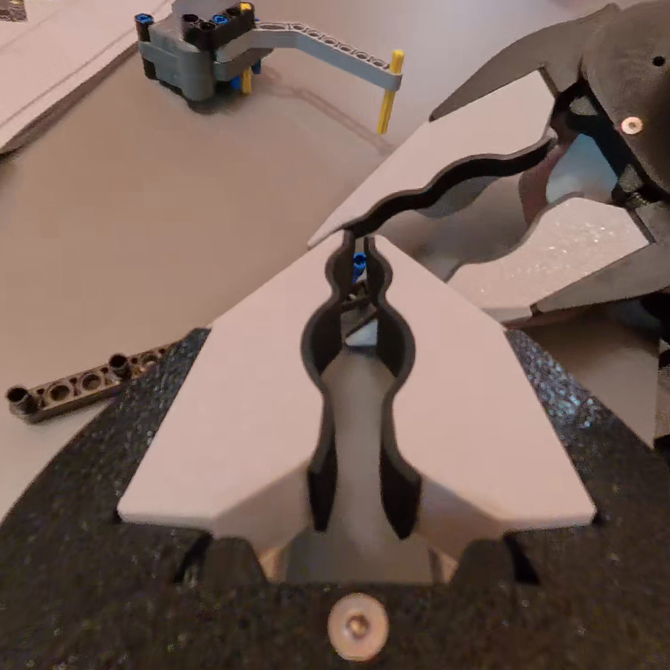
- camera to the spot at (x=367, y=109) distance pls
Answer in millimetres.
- Roughly 248 mm.
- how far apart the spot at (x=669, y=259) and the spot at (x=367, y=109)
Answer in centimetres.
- That's roughly 16.6 cm.
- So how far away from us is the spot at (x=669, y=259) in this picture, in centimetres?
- It's roughly 14.1 cm from the lens.
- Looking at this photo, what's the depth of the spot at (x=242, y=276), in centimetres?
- Approximately 18.4 cm.
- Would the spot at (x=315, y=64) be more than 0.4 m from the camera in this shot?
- no
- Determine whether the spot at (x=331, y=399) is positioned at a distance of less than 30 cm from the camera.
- yes
